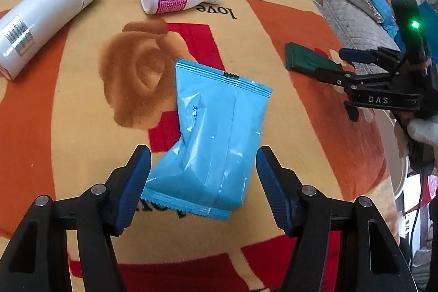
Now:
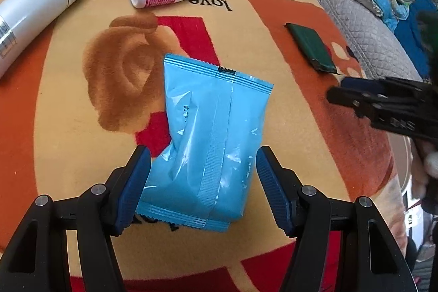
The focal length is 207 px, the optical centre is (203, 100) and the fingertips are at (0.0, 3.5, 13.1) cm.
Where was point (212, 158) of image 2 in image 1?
[217, 152]
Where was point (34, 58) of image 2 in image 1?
[50, 57]
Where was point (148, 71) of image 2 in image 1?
[159, 73]
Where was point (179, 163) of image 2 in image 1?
[188, 156]
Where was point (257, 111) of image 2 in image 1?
[257, 112]
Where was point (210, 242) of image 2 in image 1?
[213, 229]
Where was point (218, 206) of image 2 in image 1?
[222, 195]
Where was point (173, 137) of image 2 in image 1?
[183, 133]
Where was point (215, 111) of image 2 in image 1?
[220, 111]
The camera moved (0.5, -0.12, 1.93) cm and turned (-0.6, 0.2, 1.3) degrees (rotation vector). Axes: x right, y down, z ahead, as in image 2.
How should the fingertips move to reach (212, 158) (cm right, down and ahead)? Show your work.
Same point in image 1: (217, 152)
Lens distortion: small
Without the rotation = (217, 152) rotated by (0.6, -0.2, -1.3) degrees = (217, 149)
Shift in y = 149 - 158 = -9 px, too small to triangulate
Depth by eye ~ 13.1 cm
Right of the camera = (x - centre x) * depth / focal length = (212 - 203) * 13.1 / 207 = 0.6 cm
Down from the camera = (y - centre y) * depth / focal length = (158 - 100) * 13.1 / 207 = 3.7 cm
Offset = (right, down, depth) - fingertips = (0.6, 3.7, 13.1) - (0.0, 3.5, 13.1) = (0.6, 0.2, 0.0) cm
If I closed now, would that point be between the fingertips? yes
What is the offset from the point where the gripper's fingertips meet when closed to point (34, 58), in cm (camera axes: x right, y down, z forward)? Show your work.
Same point in image 1: (50, 57)
Lens distortion: too large to triangulate
Depth by eye ~ 16.2 cm
Right of the camera ~ -18.0 cm
Down from the camera ~ -4.5 cm
Offset = (right, down, depth) - fingertips = (-18.0, -4.5, 16.2) - (0.0, 3.5, 13.1) = (-18.0, -8.0, 3.1) cm
If I closed now, would that point be between the fingertips? no
